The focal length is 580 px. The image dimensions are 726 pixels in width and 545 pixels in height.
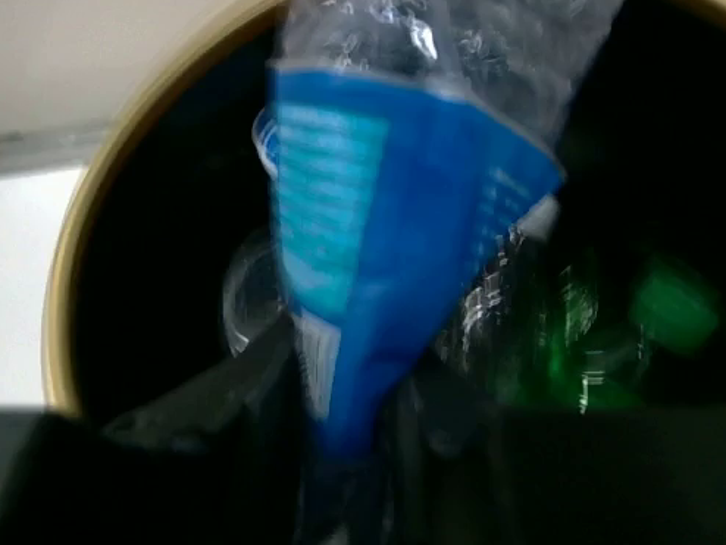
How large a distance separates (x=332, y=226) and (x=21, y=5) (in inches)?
19.81

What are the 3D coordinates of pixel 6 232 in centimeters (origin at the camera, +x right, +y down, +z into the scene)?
(-33.4, -3.7, 54.1)

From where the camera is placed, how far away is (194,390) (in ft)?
0.298

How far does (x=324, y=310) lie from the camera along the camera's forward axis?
94 mm

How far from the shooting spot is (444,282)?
0.093m

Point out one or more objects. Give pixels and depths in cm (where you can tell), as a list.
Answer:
- green bottle (665,304)
- blue-labelled bottle (385,224): 8.7 cm

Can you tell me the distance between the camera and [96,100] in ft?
1.835

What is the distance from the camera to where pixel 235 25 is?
0.198m

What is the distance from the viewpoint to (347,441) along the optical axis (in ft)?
0.341

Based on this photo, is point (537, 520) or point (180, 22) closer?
point (537, 520)

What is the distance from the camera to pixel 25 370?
473 mm

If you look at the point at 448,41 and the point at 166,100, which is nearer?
the point at 448,41

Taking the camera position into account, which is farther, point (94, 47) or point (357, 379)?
point (94, 47)

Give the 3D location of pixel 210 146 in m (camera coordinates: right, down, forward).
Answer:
(-0.056, -0.046, 0.211)

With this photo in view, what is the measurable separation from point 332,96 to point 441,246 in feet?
0.092

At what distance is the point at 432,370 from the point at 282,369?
2.6cm

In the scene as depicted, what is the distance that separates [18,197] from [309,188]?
574 mm

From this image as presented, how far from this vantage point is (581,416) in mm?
34
